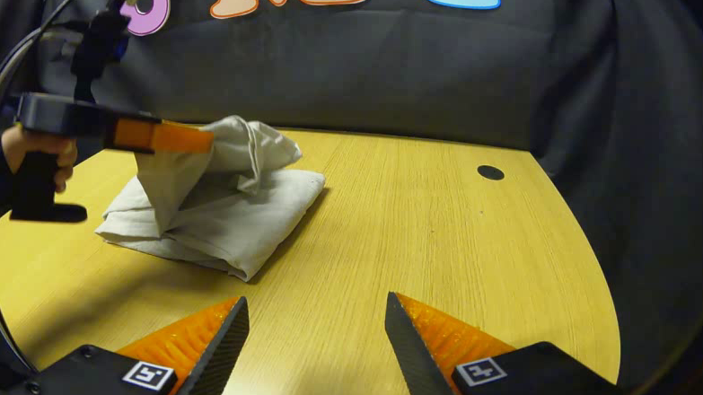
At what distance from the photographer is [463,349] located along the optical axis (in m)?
0.093

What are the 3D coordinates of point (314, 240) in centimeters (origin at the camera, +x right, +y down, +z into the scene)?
(-4.8, 6.4, 37.4)

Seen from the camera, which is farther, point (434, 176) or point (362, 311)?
point (434, 176)

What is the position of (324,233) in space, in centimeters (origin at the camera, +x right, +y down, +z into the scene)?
(-3.6, 5.6, 38.6)

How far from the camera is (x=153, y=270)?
30.3 cm

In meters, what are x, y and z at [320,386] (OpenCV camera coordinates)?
(-0.020, 0.188, 0.200)

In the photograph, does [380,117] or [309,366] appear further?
[380,117]

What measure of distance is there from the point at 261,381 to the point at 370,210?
0.304 m

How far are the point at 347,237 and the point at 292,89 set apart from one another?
18.31 inches

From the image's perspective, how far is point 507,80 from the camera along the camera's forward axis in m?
0.509

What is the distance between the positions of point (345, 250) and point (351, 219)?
0.069m

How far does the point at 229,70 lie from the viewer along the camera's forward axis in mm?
629

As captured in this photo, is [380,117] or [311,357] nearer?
[311,357]

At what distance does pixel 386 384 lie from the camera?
202mm

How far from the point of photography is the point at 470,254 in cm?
34.3

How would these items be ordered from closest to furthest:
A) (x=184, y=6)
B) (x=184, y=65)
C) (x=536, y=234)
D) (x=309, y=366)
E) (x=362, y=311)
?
1. (x=309, y=366)
2. (x=362, y=311)
3. (x=536, y=234)
4. (x=184, y=6)
5. (x=184, y=65)

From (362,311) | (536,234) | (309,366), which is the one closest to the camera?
(309,366)

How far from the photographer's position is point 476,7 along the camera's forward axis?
42.4 centimetres

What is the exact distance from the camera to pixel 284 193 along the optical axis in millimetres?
405

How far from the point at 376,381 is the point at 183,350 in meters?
0.189

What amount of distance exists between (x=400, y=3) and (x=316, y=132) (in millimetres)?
414

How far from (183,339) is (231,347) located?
0.97 inches

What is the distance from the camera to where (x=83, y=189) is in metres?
0.472
